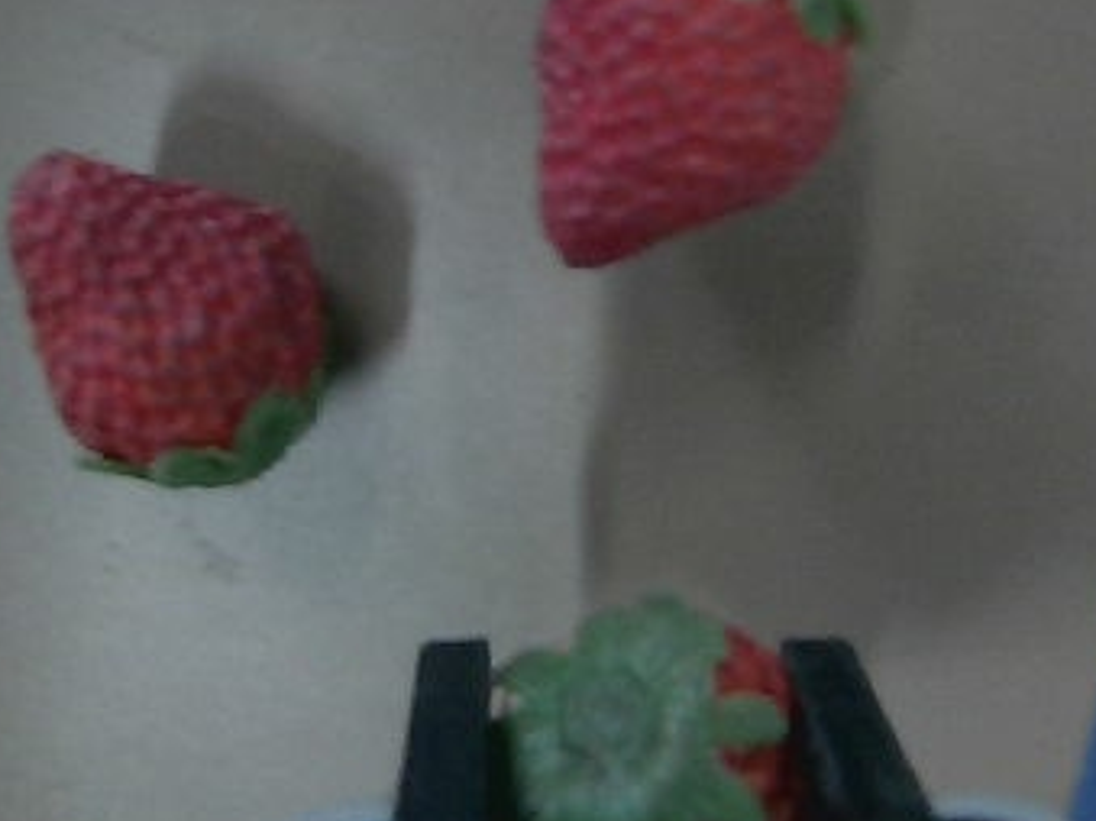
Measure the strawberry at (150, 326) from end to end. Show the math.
Physical span ≈ 3.1 cm
Edges: (27, 296), (322, 369)
Span in pixels = √((322 − 27)² + (369 − 296)²) = 304 px
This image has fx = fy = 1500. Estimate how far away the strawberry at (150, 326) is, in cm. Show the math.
Distance = focal length × physical span ÷ span in pixels = 1500 × 3.1 ÷ 304 = 15.3 cm
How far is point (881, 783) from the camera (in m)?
0.126
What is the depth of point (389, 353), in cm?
17.6
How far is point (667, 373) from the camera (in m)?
0.172
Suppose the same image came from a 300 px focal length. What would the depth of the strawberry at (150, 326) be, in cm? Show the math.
Distance = focal length × physical span ÷ span in pixels = 300 × 3.1 ÷ 304 = 3.1 cm
